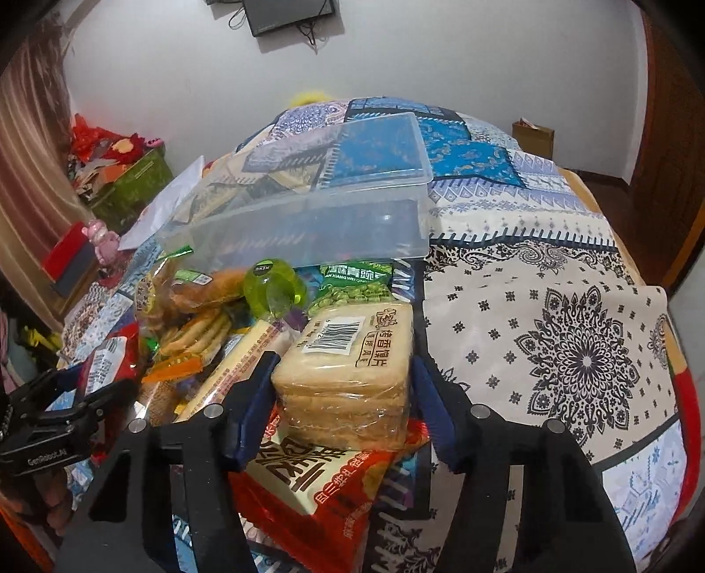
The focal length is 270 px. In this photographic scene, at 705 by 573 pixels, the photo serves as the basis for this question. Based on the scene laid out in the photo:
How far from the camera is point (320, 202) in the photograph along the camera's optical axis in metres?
0.17

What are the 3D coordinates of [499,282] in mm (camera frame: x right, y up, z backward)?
(102, 7, -159)

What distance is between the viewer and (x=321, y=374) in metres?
0.10

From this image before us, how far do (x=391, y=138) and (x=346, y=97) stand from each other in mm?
1139

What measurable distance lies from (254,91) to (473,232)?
4.643 feet

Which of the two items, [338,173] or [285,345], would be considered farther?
[338,173]

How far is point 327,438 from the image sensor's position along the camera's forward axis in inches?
4.00

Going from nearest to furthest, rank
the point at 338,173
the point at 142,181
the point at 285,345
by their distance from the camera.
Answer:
the point at 285,345 → the point at 338,173 → the point at 142,181

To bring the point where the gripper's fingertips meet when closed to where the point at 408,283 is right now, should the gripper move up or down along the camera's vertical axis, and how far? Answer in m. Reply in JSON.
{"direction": "up", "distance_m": 0.043}

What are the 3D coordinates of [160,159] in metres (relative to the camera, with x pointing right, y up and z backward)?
(-1.155, 0.838, -1.273)

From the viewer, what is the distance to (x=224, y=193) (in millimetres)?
413

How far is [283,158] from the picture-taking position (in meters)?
0.42

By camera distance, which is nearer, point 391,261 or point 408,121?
point 391,261

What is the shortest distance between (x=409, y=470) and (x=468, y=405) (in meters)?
0.07

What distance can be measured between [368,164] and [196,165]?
2.663ft

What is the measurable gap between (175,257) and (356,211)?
16.8 centimetres

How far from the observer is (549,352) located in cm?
12.4

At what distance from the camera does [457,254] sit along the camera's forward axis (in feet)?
0.70

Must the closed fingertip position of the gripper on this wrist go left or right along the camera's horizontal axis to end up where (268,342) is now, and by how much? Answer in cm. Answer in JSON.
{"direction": "left", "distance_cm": 4.0}

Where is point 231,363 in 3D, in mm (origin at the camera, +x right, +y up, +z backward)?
(-56, -36, -125)

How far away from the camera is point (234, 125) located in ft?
3.99

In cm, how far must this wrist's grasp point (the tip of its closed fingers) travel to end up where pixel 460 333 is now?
6.8

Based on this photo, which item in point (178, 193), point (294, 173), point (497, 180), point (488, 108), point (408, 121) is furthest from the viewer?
point (488, 108)

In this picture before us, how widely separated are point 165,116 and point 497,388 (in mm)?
1884

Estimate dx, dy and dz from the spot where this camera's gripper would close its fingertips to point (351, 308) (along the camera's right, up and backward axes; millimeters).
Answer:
(3, 28, -17)

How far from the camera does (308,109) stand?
1.608 feet
